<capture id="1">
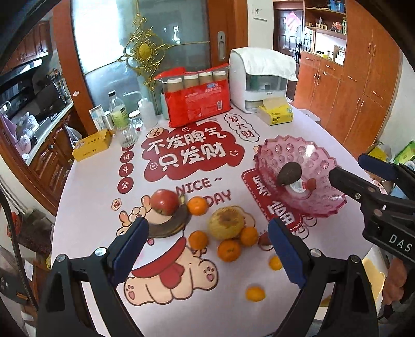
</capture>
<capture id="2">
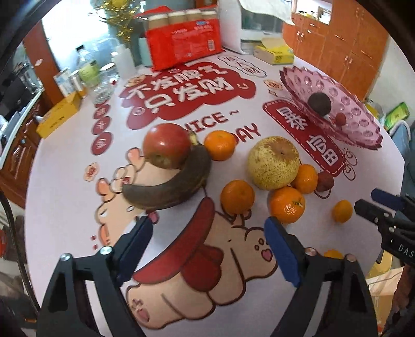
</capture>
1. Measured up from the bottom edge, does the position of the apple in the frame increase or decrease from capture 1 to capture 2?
Increase
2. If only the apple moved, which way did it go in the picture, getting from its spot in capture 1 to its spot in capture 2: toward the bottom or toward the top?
Toward the top
